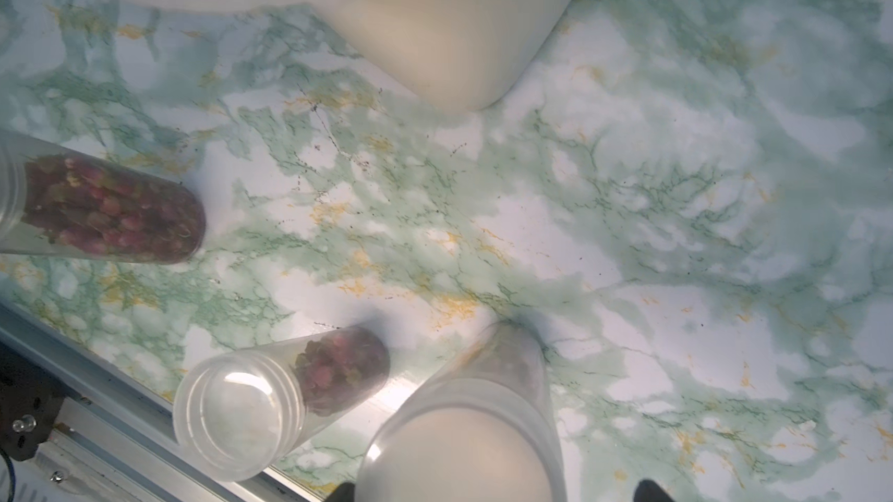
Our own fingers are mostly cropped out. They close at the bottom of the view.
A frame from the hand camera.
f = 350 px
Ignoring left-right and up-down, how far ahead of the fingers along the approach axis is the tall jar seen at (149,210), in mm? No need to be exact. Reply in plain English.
The along-axis distance from the fingertips to the tall jar seen at (149,210) works out to 176 mm.
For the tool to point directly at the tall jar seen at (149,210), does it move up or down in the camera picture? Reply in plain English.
To aim directly at the tall jar seen at (149,210), the end effector must shift, in its own camera frame, up.
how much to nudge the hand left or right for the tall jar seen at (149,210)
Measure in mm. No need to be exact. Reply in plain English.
The side offset from the fingertips to the tall jar seen at (149,210) works out to 235 mm left.
